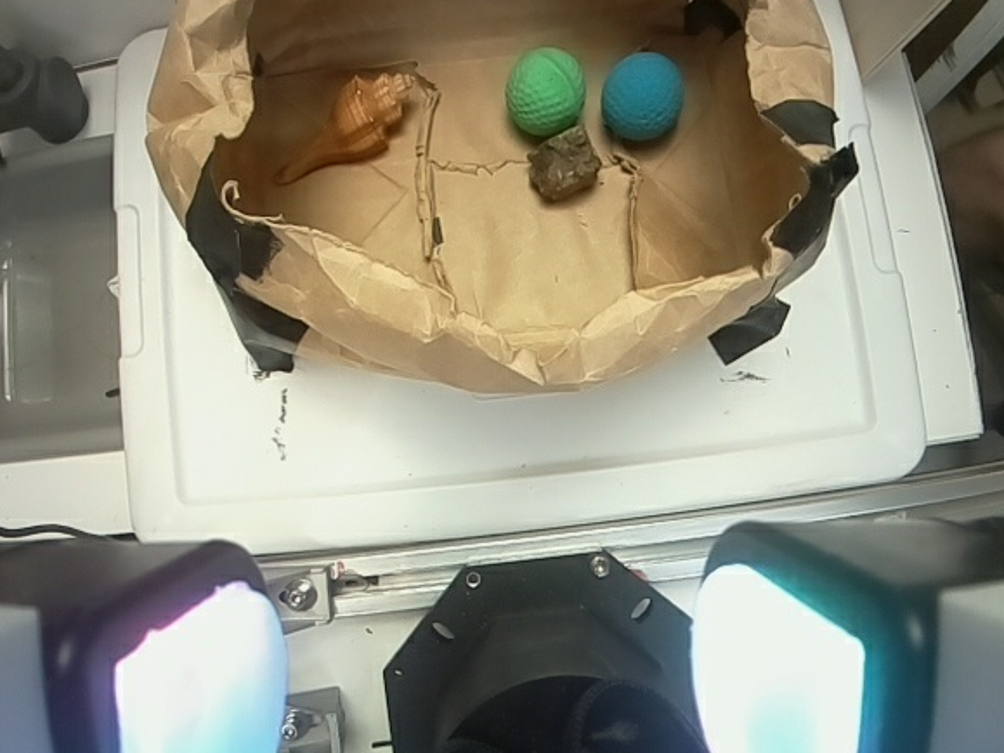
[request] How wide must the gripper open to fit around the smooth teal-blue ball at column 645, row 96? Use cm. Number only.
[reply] 4.1
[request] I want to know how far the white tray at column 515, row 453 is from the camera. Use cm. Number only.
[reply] 29.9
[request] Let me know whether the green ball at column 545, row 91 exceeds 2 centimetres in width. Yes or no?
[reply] Yes
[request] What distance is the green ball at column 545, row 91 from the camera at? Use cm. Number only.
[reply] 27.8
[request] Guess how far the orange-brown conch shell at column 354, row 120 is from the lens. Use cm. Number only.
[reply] 28.0
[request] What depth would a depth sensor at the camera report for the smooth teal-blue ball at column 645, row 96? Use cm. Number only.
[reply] 27.8
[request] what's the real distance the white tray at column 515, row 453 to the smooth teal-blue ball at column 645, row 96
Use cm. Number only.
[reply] 19.1
